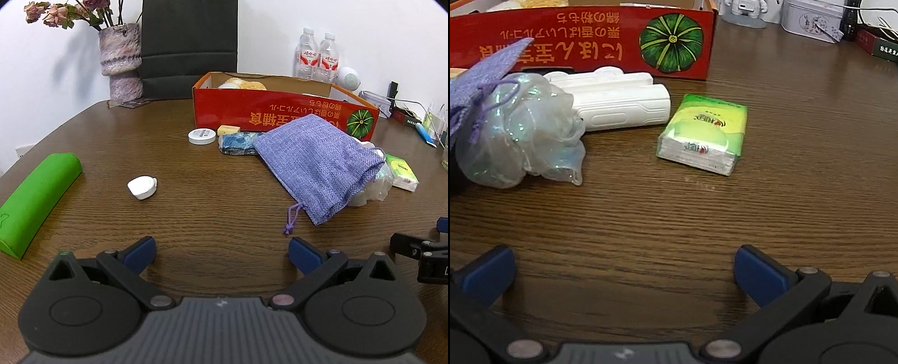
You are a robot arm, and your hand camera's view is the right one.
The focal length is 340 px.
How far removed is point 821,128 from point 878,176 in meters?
0.069

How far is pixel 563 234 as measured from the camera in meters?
0.164

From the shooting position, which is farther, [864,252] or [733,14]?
[733,14]

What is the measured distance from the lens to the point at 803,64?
15.92 inches

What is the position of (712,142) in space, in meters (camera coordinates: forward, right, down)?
(0.204, 0.024, -0.024)

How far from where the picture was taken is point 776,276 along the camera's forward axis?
0.339ft

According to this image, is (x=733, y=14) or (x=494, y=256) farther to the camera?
(x=733, y=14)

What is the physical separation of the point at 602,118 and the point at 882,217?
0.202 meters

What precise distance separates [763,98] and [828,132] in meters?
0.069

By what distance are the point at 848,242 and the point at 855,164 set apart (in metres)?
0.088

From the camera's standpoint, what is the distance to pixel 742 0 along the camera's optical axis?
516 millimetres

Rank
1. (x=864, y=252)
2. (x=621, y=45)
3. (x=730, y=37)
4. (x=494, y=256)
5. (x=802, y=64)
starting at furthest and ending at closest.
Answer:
(x=730, y=37) > (x=802, y=64) > (x=621, y=45) > (x=864, y=252) > (x=494, y=256)

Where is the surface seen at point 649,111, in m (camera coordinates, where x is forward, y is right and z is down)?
(0.231, -0.017, -0.049)

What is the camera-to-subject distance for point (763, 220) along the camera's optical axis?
18.5 centimetres

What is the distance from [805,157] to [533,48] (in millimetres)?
263

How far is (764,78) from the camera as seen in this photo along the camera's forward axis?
13.63 inches

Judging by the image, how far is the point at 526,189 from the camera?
7.29 inches

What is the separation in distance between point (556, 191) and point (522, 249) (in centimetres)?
4.5

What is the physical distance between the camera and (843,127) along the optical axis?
0.919 feet

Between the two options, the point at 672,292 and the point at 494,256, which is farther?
the point at 672,292

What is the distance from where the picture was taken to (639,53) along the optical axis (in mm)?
299

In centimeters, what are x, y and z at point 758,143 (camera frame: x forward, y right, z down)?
(24.4, 6.3, -2.8)

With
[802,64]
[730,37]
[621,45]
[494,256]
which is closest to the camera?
[494,256]
